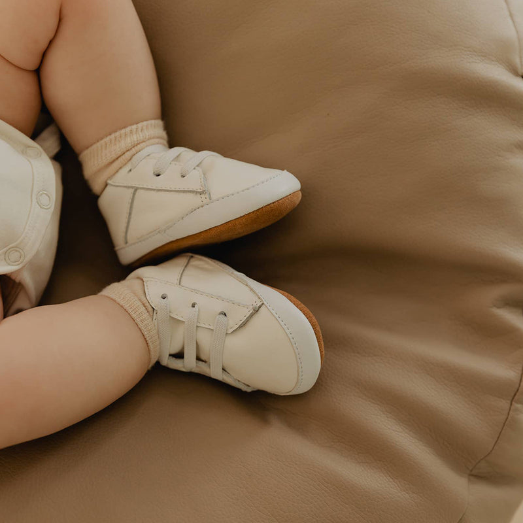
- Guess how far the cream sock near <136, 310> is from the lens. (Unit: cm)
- 41.4 cm from the camera.
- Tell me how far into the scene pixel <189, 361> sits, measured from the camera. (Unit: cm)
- Roughly 42.0 cm.
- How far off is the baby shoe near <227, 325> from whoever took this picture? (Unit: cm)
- I'd estimate 41.4 cm.
